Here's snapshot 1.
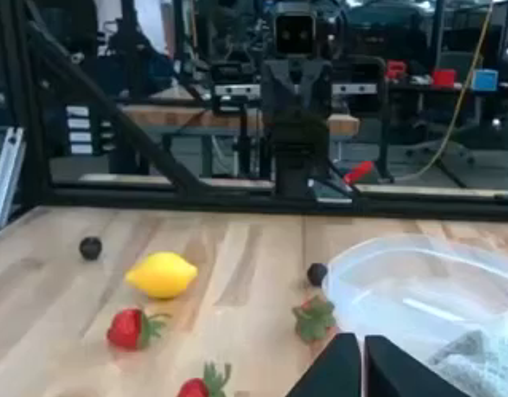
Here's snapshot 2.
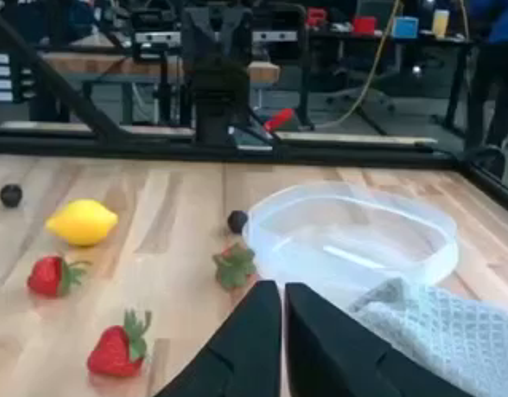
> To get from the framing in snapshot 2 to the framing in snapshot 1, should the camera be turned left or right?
Left.
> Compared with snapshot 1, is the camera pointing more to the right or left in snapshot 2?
Right.
